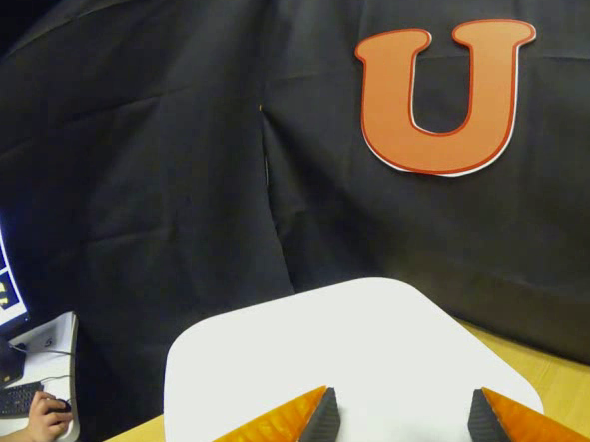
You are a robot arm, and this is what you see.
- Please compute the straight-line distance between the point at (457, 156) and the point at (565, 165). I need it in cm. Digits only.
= 15.5
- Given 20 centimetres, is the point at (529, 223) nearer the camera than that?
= No.
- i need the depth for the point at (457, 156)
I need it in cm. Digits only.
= 40.2
